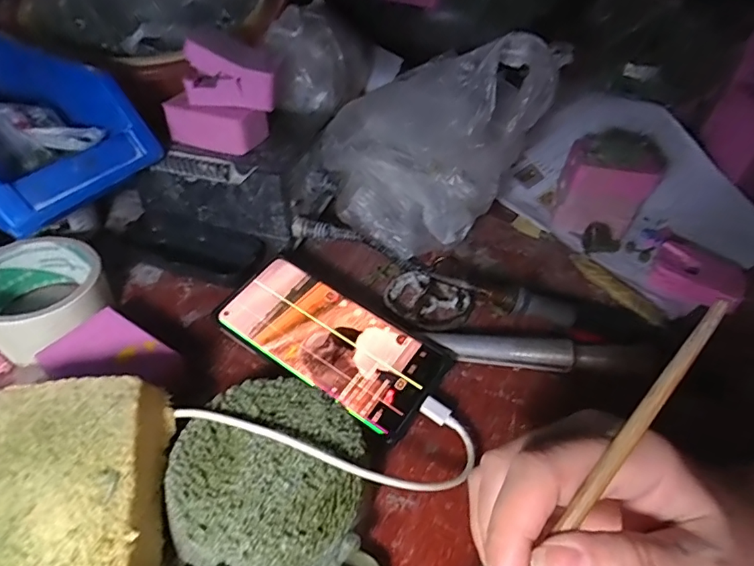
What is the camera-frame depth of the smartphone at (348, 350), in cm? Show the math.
Edges: (246, 284), (422, 403)
Actual span parallel to the image plane: about 15.0 cm
Span in the image = sqrt((422 - 246)^2 + (403 - 284)^2) = 212 px
Focal length: about 500 px
Depth = focal length * actual span / span in the image = 500 * 15.0 / 212 = 35.4 cm
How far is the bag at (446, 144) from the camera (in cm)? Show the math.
Edges: (527, 32), (396, 253)
Actual span parallel to the image plane: about 20.7 cm
Span in the image = sqrt((527 - 396)^2 + (253 - 32)^2) = 257 px
Depth = focal length * actual span / span in the image = 500 * 20.7 / 257 = 40.3 cm
